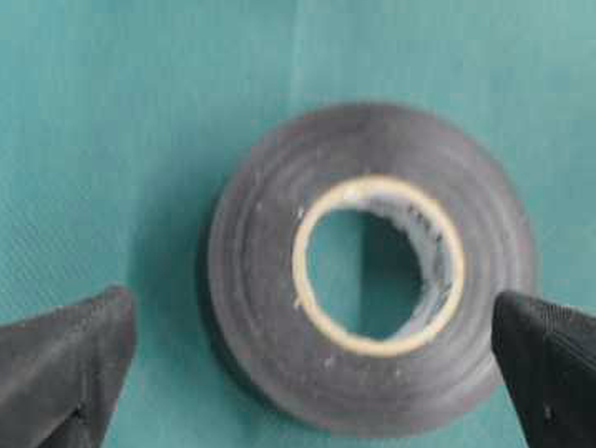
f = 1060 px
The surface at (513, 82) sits 25.1 centimetres from the camera.
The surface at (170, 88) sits 23.0 centimetres from the camera.
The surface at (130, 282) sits 22.0 centimetres from the camera.
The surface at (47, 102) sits 22.3 centimetres from the camera.
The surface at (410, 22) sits 24.7 centimetres from the camera.
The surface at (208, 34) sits 23.5 centimetres from the camera.
